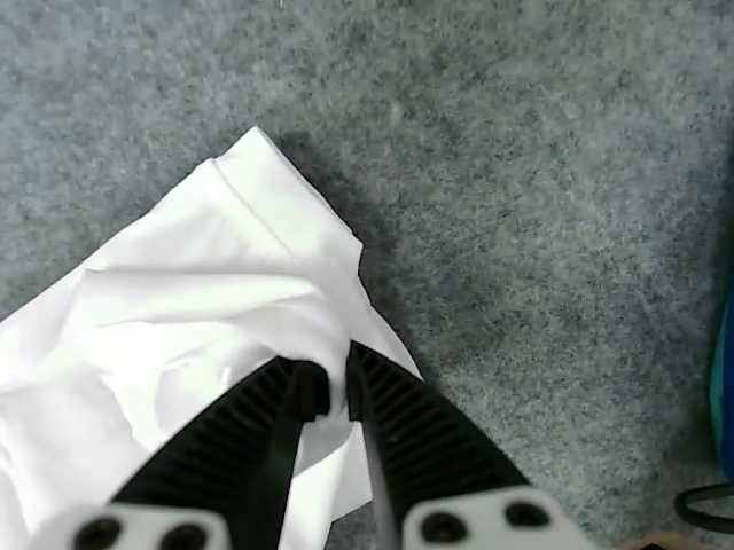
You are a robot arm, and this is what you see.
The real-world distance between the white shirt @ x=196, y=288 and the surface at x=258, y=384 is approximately 5.5 cm.
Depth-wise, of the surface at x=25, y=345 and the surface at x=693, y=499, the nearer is the surface at x=25, y=345.
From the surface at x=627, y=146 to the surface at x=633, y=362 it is 8.1 cm.
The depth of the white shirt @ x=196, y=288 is 15.4 cm.
